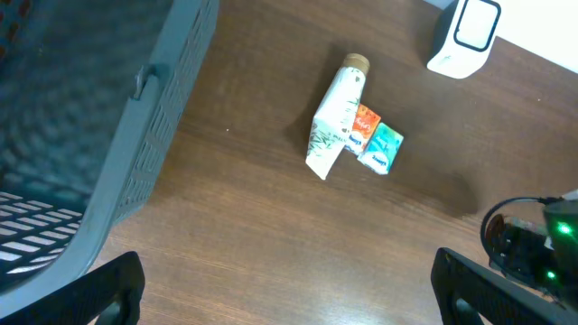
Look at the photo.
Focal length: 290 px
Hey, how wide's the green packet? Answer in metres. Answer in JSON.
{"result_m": 0.050}
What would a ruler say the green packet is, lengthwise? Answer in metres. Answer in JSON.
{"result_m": 0.077}
